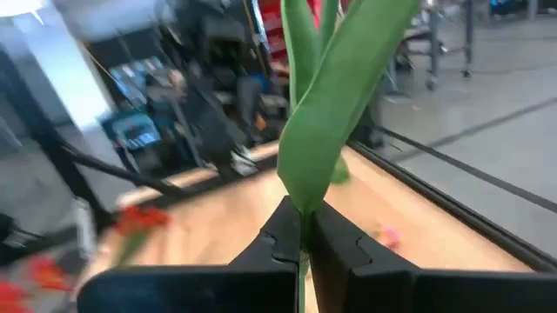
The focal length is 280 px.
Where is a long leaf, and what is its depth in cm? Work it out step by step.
Pixel: (368, 34)
Edge pixels: (310, 85), (361, 111)
Size in the image = √((361 − 310)² + (111 − 85)²) = 57 px
True size ≈ 1.8 cm
Depth = focal length × true size / size in the image = 280 × 1.8 / 57 = 8.8 cm
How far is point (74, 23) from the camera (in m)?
3.69
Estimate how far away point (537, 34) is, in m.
4.34
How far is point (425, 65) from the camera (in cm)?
419.1
